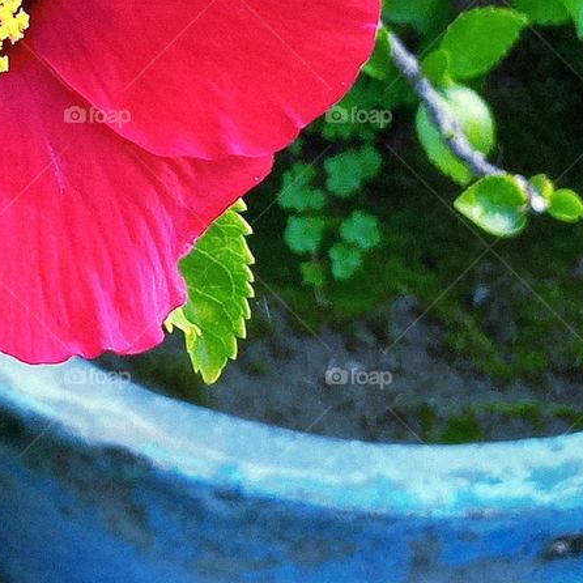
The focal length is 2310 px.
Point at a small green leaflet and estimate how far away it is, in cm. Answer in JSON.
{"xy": [216, 292], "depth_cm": 39.4}
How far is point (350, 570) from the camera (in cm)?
50.1
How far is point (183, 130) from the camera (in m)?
0.362
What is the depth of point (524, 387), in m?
0.588
